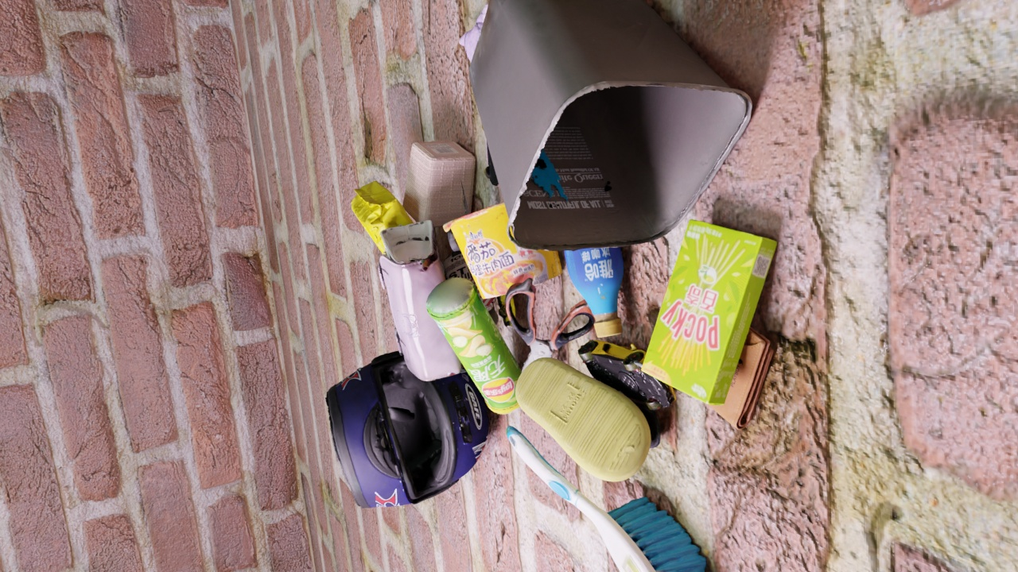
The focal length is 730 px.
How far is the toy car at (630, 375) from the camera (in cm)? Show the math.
Edge pixels: (583, 344), (674, 400)
Real size across the view ≈ 11.9 cm
Size in pixels = √((674 - 583)² + (400 - 344)²) = 107 px
Distance = focal length × real size / size in pixels = 730 × 11.9 / 107 = 81.2 cm
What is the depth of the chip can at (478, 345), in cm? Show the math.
Edge pixels: (441, 282), (513, 411)
Real size across the view ≈ 20.4 cm
Size in pixels = √((513 - 441)² + (411 - 282)²) = 148 px
Distance = focal length × real size / size in pixels = 730 × 20.4 / 148 = 100.6 cm
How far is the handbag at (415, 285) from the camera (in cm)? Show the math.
Edge pixels: (400, 225), (438, 379)
Real size across the view ≈ 23.4 cm
Size in pixels = √((438 - 400)² + (379 - 225)²) = 159 px
Distance = focal length × real size / size in pixels = 730 × 23.4 / 159 = 107.4 cm
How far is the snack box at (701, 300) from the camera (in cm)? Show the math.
Edge pixels: (734, 229), (680, 390)
Real size across the view ≈ 15.8 cm
Size in pixels = √((734 - 680)² + (390 - 229)²) = 170 px
Distance = focal length × real size / size in pixels = 730 × 15.8 / 170 = 67.8 cm
